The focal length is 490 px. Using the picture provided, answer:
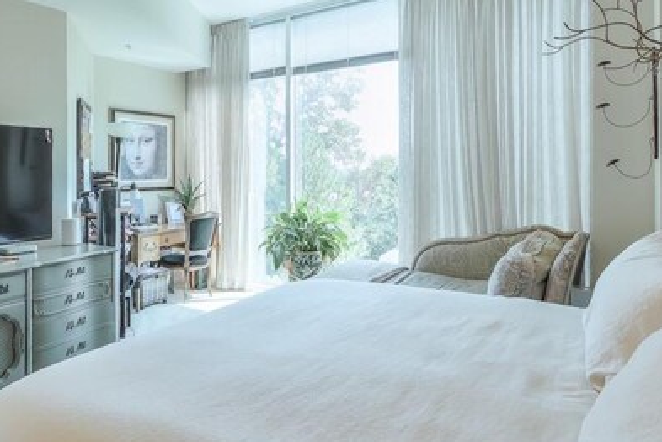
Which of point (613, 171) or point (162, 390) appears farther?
point (613, 171)

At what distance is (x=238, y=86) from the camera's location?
16.0 ft

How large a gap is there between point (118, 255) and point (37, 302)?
0.68 m

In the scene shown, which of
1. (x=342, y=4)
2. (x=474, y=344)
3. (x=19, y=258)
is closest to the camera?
(x=474, y=344)

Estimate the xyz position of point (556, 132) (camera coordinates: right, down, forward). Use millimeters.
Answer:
(1501, -619, 3490)

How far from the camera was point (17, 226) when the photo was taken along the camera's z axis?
9.23 ft

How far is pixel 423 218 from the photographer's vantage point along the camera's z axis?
156 inches

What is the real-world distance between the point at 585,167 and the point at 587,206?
256 millimetres

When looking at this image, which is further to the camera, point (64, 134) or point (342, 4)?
point (342, 4)

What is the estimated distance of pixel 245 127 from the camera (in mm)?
4912

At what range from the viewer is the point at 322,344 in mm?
1593

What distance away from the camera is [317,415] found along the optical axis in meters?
1.14

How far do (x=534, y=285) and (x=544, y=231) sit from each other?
65 cm

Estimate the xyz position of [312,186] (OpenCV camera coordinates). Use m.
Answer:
(-0.20, -0.36, 4.83)

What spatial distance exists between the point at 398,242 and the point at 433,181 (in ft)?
1.92

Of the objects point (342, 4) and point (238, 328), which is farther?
point (342, 4)

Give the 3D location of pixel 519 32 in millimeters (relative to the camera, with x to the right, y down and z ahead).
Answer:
(1321, -1351, 3554)

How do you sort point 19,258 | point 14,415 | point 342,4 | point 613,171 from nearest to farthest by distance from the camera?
point 14,415, point 19,258, point 613,171, point 342,4

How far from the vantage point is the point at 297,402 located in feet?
3.91

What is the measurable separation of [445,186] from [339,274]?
121cm

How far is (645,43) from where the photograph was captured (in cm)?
293

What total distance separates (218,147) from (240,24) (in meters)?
1.32

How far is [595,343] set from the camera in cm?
145
